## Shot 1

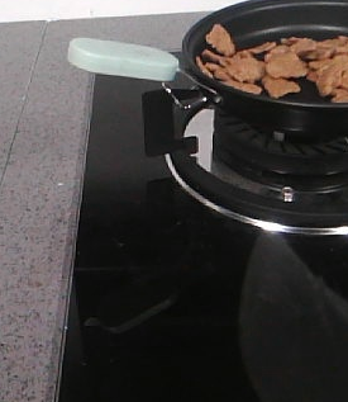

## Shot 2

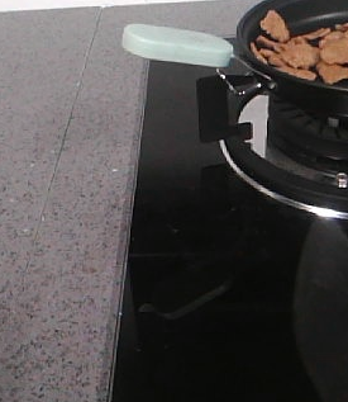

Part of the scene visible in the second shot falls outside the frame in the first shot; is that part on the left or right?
left
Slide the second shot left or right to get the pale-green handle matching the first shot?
left
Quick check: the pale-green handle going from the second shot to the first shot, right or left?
left
